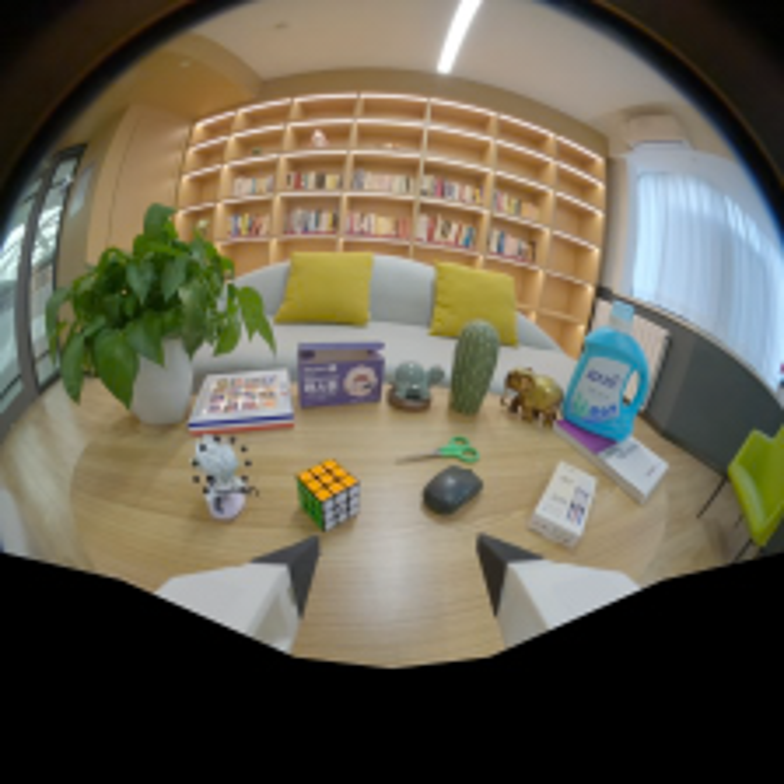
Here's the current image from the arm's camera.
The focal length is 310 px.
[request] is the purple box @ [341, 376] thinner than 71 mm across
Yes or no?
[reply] no
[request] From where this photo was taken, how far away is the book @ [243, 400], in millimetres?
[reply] The book @ [243, 400] is at a depth of 506 mm.
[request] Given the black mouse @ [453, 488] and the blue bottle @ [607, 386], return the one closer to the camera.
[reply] Out of the black mouse @ [453, 488] and the blue bottle @ [607, 386], closest to the camera is the black mouse.
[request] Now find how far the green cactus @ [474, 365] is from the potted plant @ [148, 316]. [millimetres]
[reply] From the potted plant @ [148, 316] to the green cactus @ [474, 365] it is 541 mm.
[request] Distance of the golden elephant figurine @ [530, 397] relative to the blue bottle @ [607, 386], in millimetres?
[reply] The Euclidean distance from the blue bottle @ [607, 386] to the golden elephant figurine @ [530, 397] measures 167 mm.
